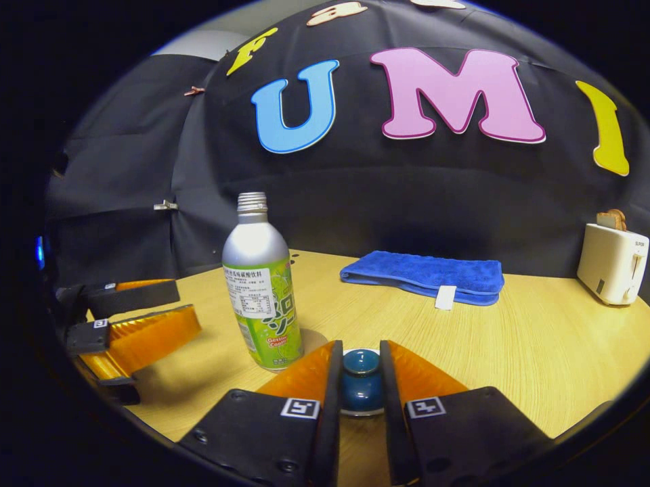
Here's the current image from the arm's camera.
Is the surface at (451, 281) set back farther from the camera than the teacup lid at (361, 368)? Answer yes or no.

Yes

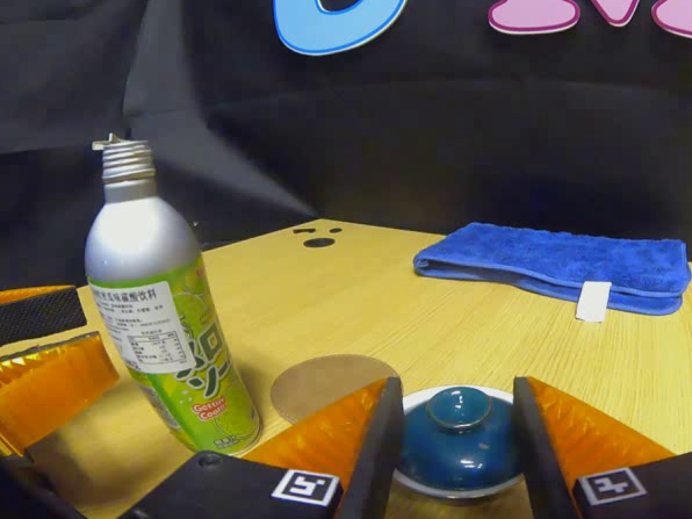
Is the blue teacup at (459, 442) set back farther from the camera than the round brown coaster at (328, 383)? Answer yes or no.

No

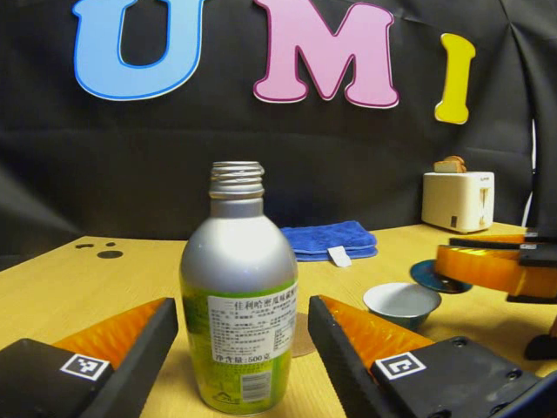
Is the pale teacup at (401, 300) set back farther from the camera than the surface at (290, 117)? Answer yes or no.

No

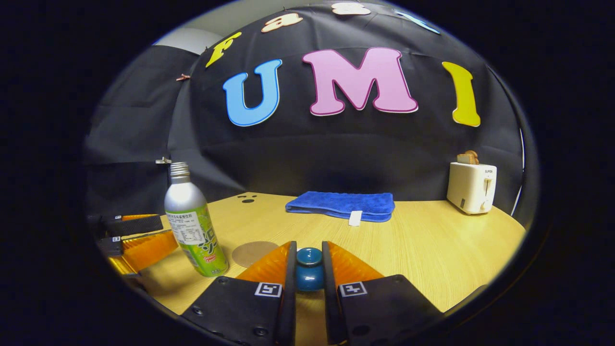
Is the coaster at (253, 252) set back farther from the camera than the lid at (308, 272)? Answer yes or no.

Yes

